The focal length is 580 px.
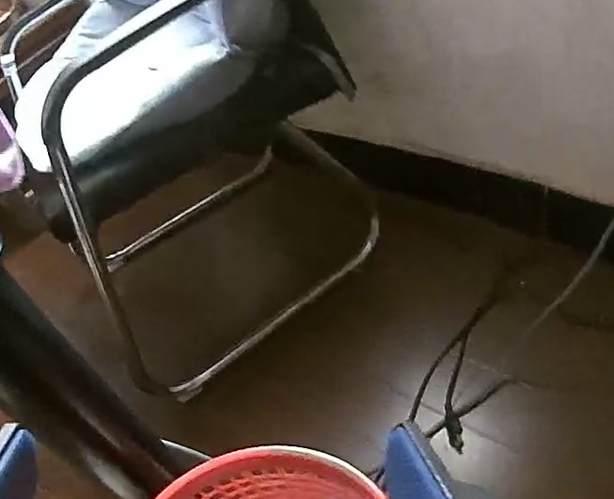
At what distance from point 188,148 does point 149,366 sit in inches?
19.85

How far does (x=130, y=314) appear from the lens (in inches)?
46.38

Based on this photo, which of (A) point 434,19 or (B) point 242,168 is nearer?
(A) point 434,19

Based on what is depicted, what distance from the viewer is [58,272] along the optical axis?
135.2 centimetres

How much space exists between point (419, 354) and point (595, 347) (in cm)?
29.9

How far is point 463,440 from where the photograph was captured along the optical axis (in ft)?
2.687

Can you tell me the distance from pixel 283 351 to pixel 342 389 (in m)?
0.136

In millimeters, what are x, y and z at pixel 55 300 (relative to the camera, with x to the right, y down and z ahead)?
(-597, 119, 1290)

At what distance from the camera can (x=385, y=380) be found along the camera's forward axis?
3.026 feet

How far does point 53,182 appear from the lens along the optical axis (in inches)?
27.67

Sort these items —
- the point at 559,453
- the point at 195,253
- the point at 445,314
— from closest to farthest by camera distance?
1. the point at 559,453
2. the point at 445,314
3. the point at 195,253

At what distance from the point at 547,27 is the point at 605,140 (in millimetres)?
198

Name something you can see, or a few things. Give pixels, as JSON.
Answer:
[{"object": "blue cushion", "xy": [174, 19]}]

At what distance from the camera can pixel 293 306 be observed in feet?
3.396

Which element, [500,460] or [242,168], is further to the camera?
[242,168]

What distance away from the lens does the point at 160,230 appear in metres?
1.308

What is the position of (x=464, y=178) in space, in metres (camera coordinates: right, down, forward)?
(0.297, -0.134, 1.060)

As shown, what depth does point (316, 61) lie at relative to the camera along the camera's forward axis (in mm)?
806
